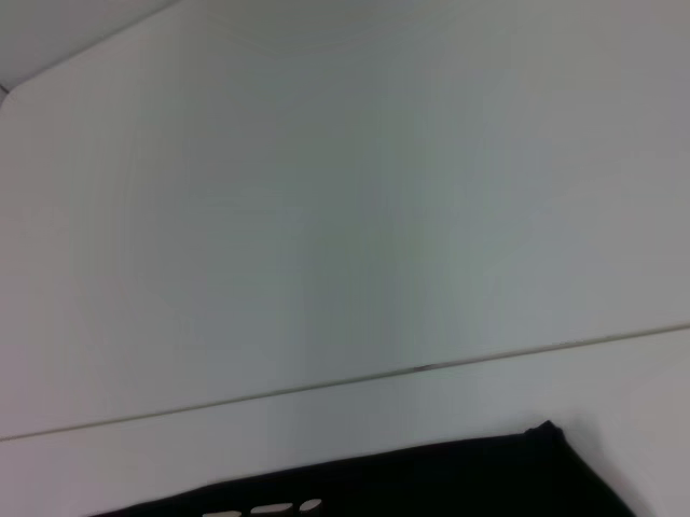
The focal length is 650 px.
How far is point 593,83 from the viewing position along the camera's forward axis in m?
0.47

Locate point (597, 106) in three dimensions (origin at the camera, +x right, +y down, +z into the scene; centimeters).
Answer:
(17.0, -10.7, 45.6)

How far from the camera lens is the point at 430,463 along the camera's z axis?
383 mm

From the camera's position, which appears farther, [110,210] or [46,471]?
[110,210]

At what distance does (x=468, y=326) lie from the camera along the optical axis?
1.368 feet

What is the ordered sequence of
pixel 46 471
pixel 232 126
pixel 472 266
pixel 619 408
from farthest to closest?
pixel 232 126 > pixel 46 471 > pixel 472 266 > pixel 619 408

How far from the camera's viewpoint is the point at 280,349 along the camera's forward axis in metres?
0.48

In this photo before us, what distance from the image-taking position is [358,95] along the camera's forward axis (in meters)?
0.59

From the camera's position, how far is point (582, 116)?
45.7cm

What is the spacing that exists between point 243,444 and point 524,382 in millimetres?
201

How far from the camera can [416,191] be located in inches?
19.63

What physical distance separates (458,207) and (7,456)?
1.478 feet

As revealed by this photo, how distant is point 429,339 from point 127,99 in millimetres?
574

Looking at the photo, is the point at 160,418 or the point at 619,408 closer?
the point at 619,408

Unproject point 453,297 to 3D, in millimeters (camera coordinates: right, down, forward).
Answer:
(68, 25, 434)

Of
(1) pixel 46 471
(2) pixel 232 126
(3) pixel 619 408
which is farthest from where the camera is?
(2) pixel 232 126

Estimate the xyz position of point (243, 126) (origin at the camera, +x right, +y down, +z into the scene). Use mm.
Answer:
(-110, -136, 662)

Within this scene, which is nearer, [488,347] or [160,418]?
[488,347]

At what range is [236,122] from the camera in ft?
2.21

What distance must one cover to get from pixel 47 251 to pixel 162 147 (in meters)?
0.17

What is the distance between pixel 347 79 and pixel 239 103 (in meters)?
0.13

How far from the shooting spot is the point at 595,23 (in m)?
0.50

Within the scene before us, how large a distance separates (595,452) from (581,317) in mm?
79
